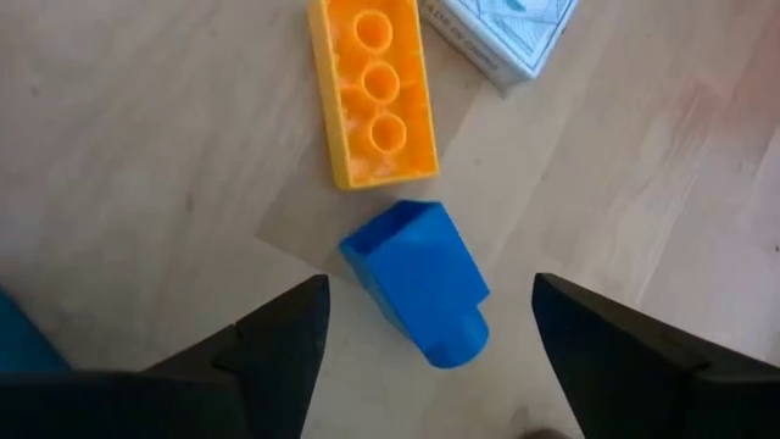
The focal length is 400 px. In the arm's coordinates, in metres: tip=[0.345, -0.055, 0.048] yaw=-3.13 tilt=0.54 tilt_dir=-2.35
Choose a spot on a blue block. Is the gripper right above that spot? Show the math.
Blue block: at (419, 283)
Where the gripper would land: (406, 282)
Offset right in the image ≈ 0.004 m
Offset up in the image ≈ -0.001 m
Image right, in the arm's axes = (cos(yaw), sin(yaw)) = (cos(-3.13), sin(-3.13)) = (-1.000, -0.012)
Image up, in the arm's axes = (-sin(yaw), cos(yaw)) = (0.012, -1.000)
Move = offset right × image right + offset up × image up = 0.004 × (-1.000, -0.012) + (-0.001) × (0.012, -1.000) = (-0.004, 0.001) m
Goal = tip + move = (0.345, -0.055) + (-0.004, 0.001) = (0.341, -0.054) m
Length of the move = √((-0.004)² + 0.001²) = 0.004 m
Lined up (within 0.02 m)? 0.004 < 0.02, so yes
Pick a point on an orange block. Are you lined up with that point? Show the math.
Orange block: at (371, 90)
Where the gripper would land: (406, 282)
Offset right in the image ≈ -0.009 m
Offset up in the image ≈ 0.061 m
Image right, in the arm's axes = (cos(yaw), sin(yaw)) = (cos(-3.13), sin(-3.13)) = (-1.000, -0.012)
Image up, in the arm's axes = (-sin(yaw), cos(yaw)) = (0.012, -1.000)
Move = offset right × image right + offset up × image up = -0.009 × (-1.000, -0.012) + 0.061 × (0.012, -1.000) = (0.010, -0.061) m
Goal = tip + move = (0.345, -0.055) + (0.010, -0.061) = (0.355, -0.116) m
Length of the move = √(0.010² + (-0.061)²) = 0.062 m
Lined up (within 0.02 m)? 0.062 ≥ 0.02, so no
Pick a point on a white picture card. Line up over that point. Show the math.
White picture card: at (506, 29)
Where the gripper would land: (406, 282)
Offset right in the image ≈ 0.044 m
Offset up in the image ≈ 0.091 m
Image right, in the arm's axes = (cos(yaw), sin(yaw)) = (cos(-3.13), sin(-3.13)) = (-1.000, -0.012)
Image up, in the arm's axes = (-sin(yaw), cos(yaw)) = (0.012, -1.000)
Move = offset right × image right + offset up × image up = 0.044 × (-1.000, -0.012) + 0.091 × (0.012, -1.000) = (-0.043, -0.092) m
Goal = tip + move = (0.345, -0.055) + (-0.043, -0.092) = (0.302, -0.147) m
Length of the move = √((-0.043)² + (-0.092)²) = 0.102 m
Already lined up (within 0.02 m)? 0.102 ≥ 0.02, so no
